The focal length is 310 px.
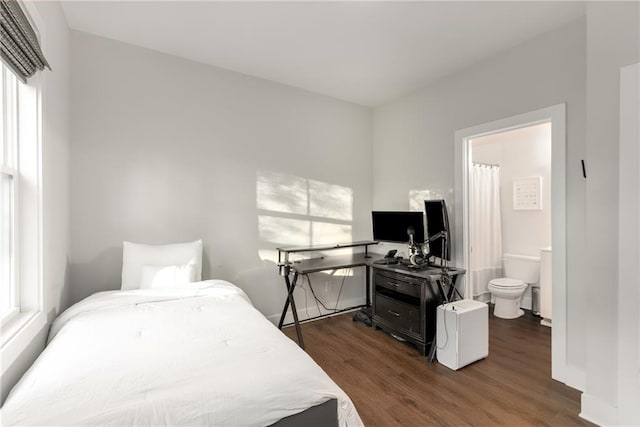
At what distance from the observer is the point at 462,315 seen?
101 inches

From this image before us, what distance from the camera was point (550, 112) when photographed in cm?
245

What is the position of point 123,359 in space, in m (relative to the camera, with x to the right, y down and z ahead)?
(-0.87, 0.65, 1.36)

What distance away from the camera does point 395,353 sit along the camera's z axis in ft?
9.33

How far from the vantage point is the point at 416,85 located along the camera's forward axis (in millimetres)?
3488

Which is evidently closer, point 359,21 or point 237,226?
point 359,21

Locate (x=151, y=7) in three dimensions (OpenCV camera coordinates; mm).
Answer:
(-1218, -1489, 2213)

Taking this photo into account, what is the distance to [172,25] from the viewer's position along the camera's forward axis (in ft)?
7.97

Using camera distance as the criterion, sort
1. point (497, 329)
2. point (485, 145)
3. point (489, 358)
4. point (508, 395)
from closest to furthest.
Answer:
1. point (508, 395)
2. point (489, 358)
3. point (497, 329)
4. point (485, 145)

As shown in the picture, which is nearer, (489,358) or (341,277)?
(489,358)

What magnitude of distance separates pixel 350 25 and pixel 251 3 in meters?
0.76

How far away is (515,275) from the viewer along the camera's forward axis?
4.06 meters

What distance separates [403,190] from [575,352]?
2200 millimetres

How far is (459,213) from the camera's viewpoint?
3.14 m

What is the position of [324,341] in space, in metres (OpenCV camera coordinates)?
(0.05, 1.30, 3.11)

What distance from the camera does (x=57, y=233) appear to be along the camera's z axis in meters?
2.08

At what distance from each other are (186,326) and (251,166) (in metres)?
1.95

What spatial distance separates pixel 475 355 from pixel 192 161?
10.3 ft

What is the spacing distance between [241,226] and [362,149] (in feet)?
6.54

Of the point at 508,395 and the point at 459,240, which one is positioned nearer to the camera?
the point at 508,395

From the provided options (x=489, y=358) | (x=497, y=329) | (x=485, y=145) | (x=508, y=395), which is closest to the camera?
(x=508, y=395)

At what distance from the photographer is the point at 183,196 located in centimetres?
292

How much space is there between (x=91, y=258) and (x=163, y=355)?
1.66m
